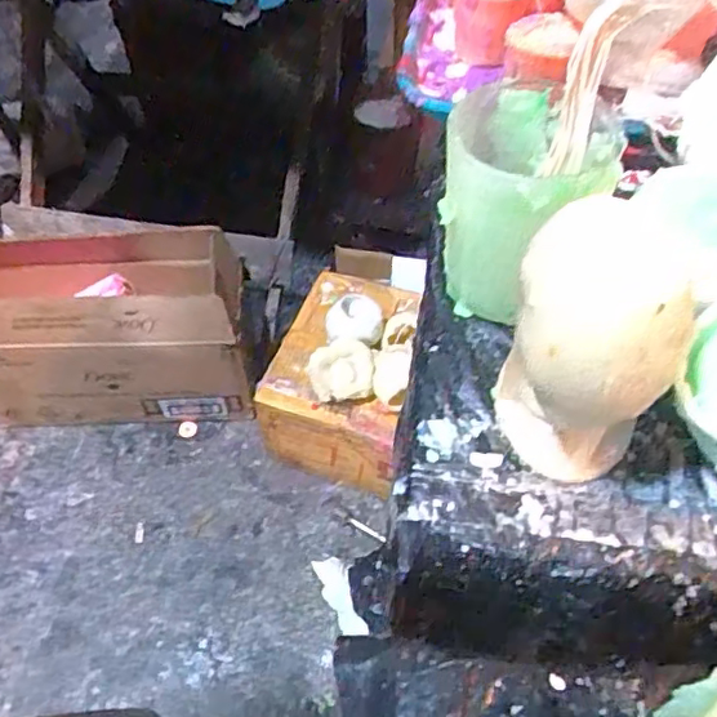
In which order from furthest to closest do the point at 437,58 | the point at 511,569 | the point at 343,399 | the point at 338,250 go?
the point at 338,250, the point at 343,399, the point at 437,58, the point at 511,569

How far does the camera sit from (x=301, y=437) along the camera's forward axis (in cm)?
103.6

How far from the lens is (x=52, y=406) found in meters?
1.155

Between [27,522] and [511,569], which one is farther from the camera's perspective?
[27,522]

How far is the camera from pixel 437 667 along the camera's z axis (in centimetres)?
26.6

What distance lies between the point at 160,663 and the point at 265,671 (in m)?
0.143

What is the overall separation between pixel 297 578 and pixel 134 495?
291mm

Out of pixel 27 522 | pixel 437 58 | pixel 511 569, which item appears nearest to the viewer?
pixel 511 569

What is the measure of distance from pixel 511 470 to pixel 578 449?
1.16 inches

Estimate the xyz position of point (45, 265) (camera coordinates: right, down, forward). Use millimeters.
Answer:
(-494, -148, 1139)

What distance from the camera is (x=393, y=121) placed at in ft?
4.460

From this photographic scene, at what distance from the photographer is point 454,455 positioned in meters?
0.314

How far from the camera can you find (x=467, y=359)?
1.122ft

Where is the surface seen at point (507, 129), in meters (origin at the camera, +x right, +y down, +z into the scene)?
(0.070, -0.107, 0.338)

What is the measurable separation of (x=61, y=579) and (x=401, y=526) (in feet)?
2.941

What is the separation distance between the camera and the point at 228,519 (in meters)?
1.083

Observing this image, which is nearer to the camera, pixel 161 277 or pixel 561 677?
pixel 561 677

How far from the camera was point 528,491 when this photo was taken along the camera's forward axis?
30.3 centimetres

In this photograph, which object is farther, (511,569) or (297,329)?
(297,329)

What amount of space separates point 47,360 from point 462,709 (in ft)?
3.111

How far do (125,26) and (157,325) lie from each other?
83.3 centimetres

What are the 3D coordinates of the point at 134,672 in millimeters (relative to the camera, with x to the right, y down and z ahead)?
(-300, 421, 966)

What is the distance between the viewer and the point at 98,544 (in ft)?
3.498
